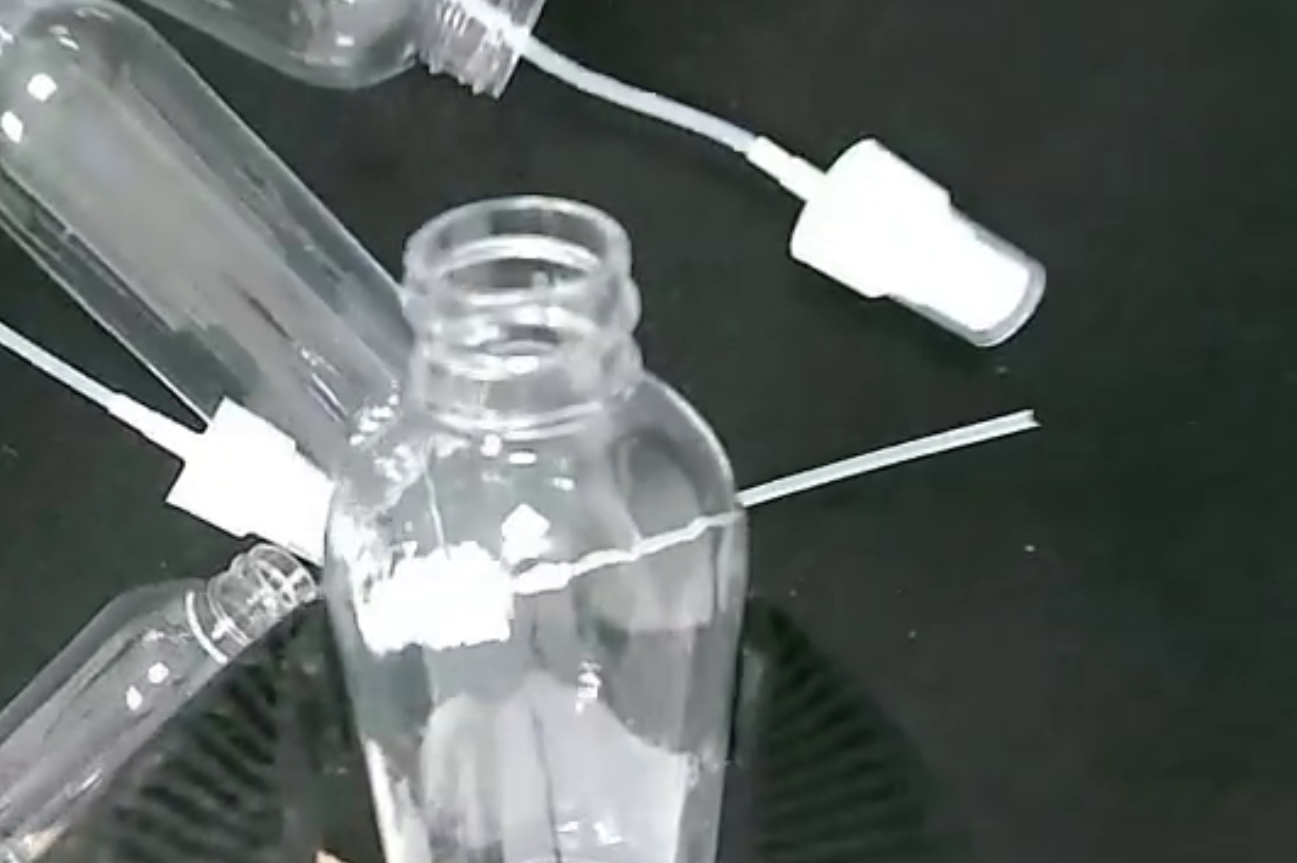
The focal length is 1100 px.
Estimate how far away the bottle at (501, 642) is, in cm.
11.6
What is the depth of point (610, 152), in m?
0.210
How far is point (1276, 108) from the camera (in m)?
0.205
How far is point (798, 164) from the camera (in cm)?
20.6
